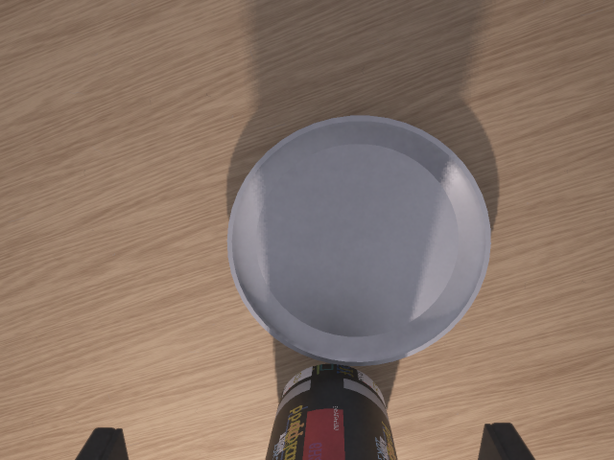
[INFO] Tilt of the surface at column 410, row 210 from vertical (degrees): 90
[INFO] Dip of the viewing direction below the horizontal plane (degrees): 75
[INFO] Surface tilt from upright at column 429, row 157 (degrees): 62
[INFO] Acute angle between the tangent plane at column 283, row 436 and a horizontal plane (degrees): 89
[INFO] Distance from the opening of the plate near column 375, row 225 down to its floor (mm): 14
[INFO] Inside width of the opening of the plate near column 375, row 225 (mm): 235
